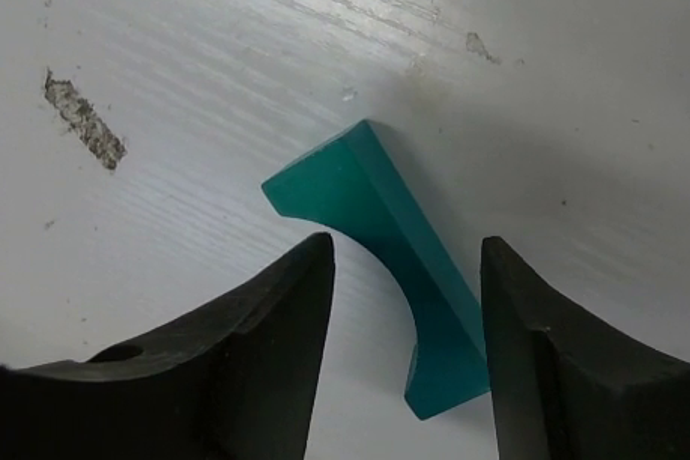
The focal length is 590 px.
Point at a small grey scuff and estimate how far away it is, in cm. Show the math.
Pixel: (81, 121)
Edge pixels: (45, 79), (120, 160)
Size in pixels = sqrt((120 - 45)^2 + (160 - 79)^2) = 110 px
True size: about 3.0 cm
Depth = focal length * true size / size in pixels = 590 * 3.0 / 110 = 16.1 cm
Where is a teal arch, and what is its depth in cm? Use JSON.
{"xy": [372, 199], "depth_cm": 14.1}
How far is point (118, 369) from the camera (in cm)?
6.3
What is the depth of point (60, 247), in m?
0.179
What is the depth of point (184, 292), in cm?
17.9
